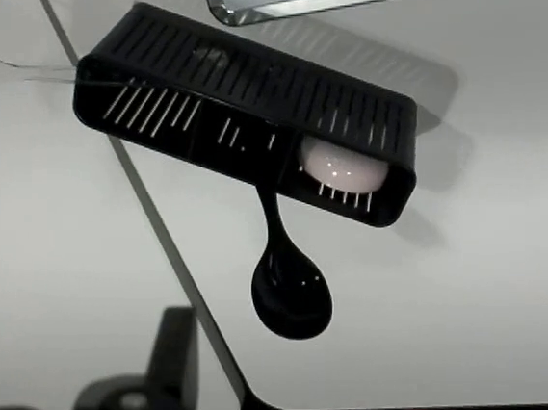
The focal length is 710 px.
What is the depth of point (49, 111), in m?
0.672
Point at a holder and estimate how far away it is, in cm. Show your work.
Position in the image: (247, 89)
Edges: (88, 55), (413, 169)
Size in pixels = √((413 - 88)² + (169 - 55)²) = 344 px
Real size ≈ 24.8 cm
Depth = focal length × real size / size in pixels = 710 × 24.8 / 344 = 51.2 cm
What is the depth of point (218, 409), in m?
0.938
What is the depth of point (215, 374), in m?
0.888
